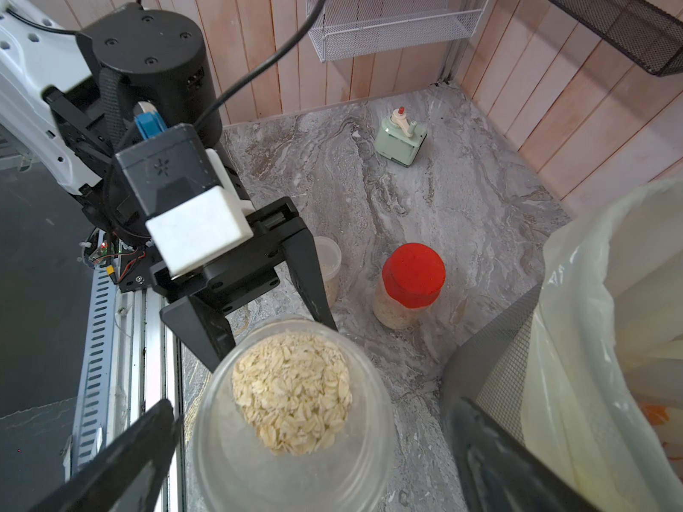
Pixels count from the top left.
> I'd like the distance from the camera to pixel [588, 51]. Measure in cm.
Its depth is about 50.6 cm.
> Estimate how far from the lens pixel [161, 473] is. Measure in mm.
It's about 81 mm away.
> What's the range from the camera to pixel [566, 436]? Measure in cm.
It's about 17.1 cm away.
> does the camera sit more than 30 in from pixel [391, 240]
Nope.
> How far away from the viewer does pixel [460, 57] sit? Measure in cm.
Pixel [460, 57] sits about 74.2 cm away.
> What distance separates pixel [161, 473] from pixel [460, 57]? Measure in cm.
91.3 cm
